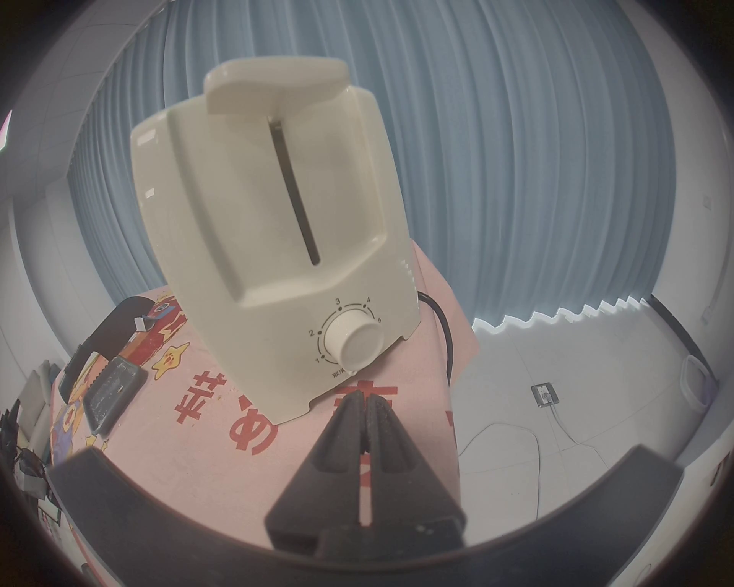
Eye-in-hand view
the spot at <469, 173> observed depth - 67.9 centimeters.
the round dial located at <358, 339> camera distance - 9.1 centimeters.
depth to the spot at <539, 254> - 77.8 centimeters.
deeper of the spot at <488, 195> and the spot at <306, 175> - The spot at <488, 195>.
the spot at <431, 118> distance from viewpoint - 59.2 centimeters.
